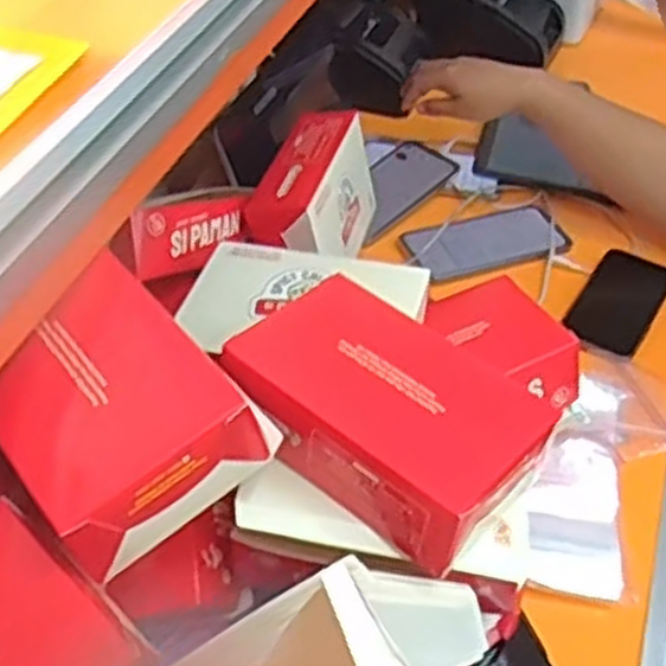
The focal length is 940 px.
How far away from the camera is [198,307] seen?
28.05 inches

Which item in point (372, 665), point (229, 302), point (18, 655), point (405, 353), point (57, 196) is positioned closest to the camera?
point (372, 665)

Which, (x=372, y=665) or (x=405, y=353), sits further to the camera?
(x=405, y=353)

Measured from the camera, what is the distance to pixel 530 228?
976 mm

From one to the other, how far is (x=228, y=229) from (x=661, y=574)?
0.445m

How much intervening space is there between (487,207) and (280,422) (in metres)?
0.539

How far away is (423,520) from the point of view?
1.673 ft

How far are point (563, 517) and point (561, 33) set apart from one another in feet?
2.575

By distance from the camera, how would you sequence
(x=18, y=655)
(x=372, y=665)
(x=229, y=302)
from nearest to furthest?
(x=372, y=665), (x=18, y=655), (x=229, y=302)

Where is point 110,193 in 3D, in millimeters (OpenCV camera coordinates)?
(-132, -83, 555)

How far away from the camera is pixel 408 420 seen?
53.4 cm

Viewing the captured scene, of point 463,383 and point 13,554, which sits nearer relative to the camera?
point 13,554

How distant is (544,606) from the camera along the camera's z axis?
0.667 metres

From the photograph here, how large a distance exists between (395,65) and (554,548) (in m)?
0.639

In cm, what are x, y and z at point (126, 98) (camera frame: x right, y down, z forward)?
(-12.6, -14.3, 57.1)

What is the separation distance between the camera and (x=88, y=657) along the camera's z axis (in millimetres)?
456

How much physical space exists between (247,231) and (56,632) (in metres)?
0.442

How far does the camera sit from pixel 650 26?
4.136 feet

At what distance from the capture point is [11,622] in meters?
0.458

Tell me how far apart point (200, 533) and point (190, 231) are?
0.287 metres

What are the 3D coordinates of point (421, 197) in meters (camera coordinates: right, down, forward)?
(0.095, -0.146, 1.004)

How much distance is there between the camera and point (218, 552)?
60.4 centimetres

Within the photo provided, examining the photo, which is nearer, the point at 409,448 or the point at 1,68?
the point at 409,448
